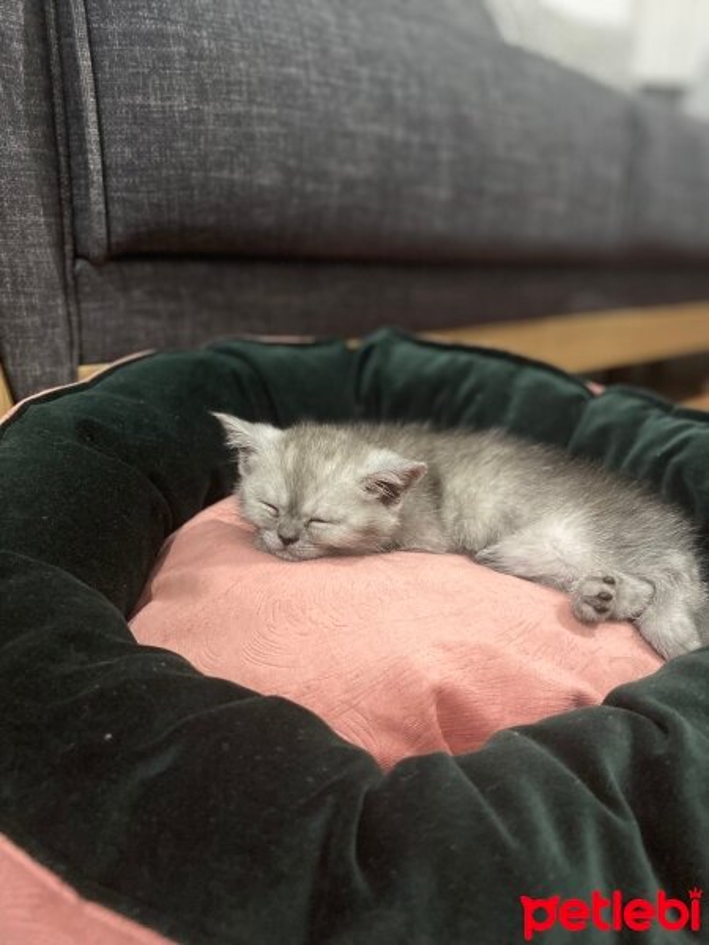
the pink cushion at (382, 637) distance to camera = 59.7 cm
